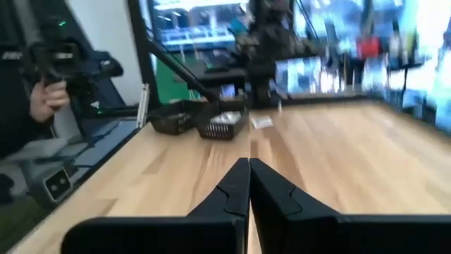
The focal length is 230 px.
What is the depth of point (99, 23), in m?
2.897
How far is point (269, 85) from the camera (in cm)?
72.8
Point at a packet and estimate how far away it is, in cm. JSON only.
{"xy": [262, 121], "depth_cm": 64.6}
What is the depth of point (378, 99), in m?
0.721
